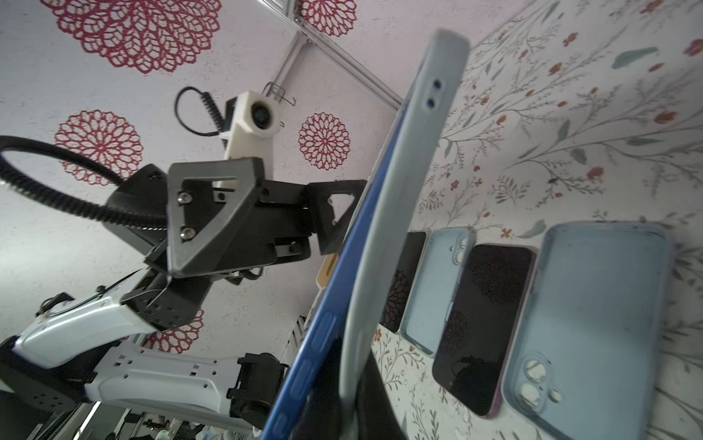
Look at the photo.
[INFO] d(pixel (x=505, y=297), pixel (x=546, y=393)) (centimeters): 7.3
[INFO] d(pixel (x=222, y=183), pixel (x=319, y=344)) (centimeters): 11.6
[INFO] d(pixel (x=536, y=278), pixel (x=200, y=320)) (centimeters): 77.2
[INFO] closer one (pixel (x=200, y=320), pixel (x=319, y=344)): pixel (x=319, y=344)
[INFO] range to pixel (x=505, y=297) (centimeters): 23.5
